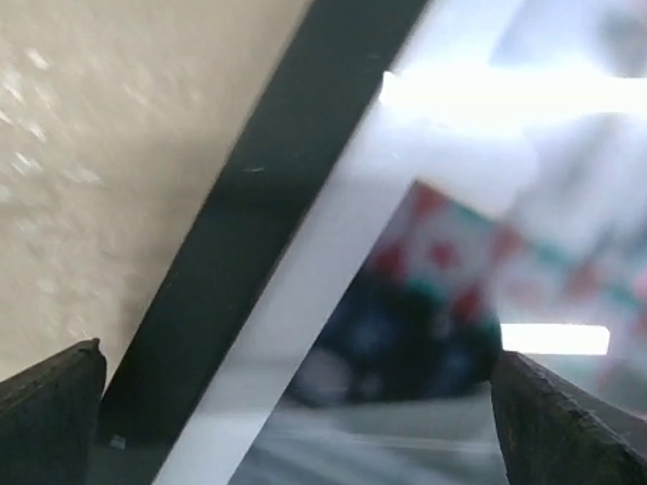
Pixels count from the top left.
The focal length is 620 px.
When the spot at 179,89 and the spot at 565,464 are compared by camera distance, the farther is the spot at 179,89.
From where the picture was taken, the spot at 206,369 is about 155 mm away.
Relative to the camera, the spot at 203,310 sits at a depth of 151 mm.
